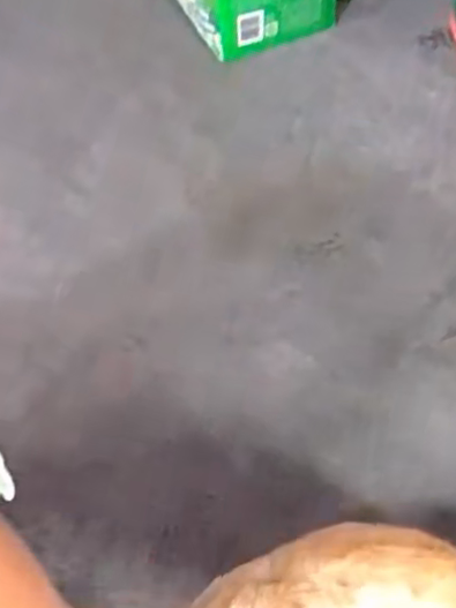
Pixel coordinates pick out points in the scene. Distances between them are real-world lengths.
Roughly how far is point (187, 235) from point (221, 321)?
17.1 cm

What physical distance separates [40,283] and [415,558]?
79.7 centimetres

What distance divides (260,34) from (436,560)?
940mm

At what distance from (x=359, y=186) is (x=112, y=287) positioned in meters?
0.404

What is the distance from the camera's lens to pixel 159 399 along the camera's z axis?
92.1 cm

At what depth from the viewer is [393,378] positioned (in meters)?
0.912

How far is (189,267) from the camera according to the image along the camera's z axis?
3.589 ft

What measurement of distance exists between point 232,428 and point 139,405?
12.1cm

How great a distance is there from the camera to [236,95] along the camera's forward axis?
1356mm

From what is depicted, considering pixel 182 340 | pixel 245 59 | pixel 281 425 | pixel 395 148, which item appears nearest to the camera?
pixel 281 425

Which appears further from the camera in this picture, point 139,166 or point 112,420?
point 139,166

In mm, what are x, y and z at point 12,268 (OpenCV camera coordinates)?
(-345, -54, 1216)

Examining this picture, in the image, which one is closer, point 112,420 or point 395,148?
point 112,420

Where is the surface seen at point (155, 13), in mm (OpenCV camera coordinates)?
(-131, -534, 1421)

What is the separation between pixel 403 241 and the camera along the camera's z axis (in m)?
1.053

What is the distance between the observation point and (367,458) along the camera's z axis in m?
0.867

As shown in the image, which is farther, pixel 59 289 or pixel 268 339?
pixel 59 289

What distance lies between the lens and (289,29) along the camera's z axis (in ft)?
4.196

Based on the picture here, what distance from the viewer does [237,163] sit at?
3.737 feet

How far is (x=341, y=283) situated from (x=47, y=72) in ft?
2.174

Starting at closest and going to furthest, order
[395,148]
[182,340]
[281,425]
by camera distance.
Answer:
[281,425], [182,340], [395,148]

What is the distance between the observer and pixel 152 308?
108.1 cm

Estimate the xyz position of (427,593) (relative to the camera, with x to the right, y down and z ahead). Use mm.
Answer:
(161, 234, 559)
